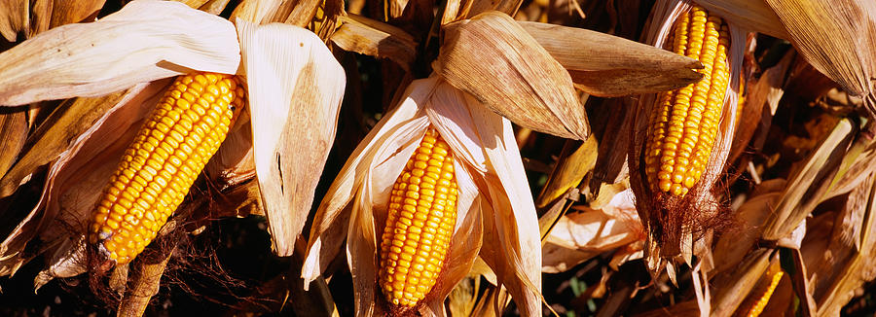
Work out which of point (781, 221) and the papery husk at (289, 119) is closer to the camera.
The papery husk at (289, 119)
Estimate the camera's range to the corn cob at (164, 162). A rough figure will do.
55 centimeters
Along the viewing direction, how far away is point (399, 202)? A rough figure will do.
60 centimeters
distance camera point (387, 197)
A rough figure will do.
62 centimeters
